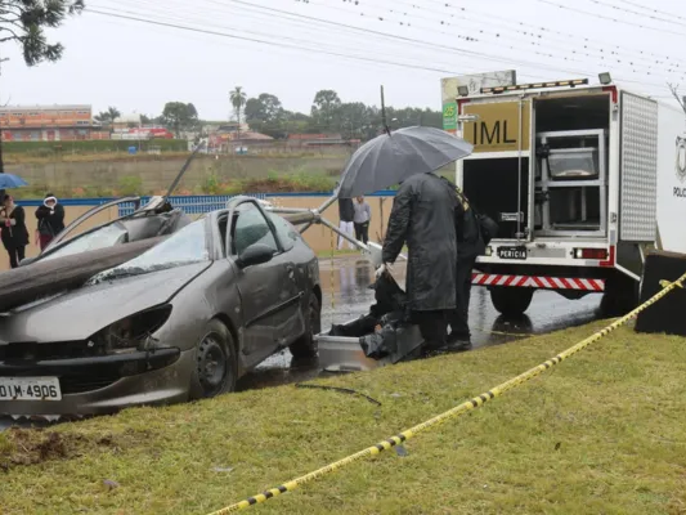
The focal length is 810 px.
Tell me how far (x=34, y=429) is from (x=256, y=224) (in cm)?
306

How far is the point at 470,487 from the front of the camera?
12.7 ft

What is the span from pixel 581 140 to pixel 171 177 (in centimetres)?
3326

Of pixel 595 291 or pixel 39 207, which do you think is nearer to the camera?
pixel 595 291

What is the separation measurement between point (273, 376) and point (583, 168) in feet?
15.5

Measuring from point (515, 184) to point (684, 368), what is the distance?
157 inches

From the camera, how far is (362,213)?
2104 centimetres

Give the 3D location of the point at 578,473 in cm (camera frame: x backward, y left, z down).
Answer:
(-404, -119, 109)

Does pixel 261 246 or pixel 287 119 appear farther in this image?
pixel 287 119

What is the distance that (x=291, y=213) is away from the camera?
34.0 feet

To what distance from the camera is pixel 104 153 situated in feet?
137

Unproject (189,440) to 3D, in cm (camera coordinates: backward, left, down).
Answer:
(-456, 86, 103)

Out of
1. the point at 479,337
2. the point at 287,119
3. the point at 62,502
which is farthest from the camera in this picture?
the point at 287,119

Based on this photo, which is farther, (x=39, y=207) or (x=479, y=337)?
(x=39, y=207)

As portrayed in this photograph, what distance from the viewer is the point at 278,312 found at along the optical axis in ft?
22.9

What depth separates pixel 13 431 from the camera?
14.6 feet

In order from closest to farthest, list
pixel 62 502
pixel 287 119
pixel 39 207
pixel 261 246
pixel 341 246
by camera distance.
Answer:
pixel 62 502
pixel 261 246
pixel 39 207
pixel 341 246
pixel 287 119

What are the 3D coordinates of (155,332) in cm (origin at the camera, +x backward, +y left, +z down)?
(-537, 124, 50)

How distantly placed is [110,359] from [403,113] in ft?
112

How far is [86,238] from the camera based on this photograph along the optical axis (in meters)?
7.11

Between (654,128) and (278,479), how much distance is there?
7.36 metres

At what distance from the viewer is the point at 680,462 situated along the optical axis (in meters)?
4.20

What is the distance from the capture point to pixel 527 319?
10.4 meters
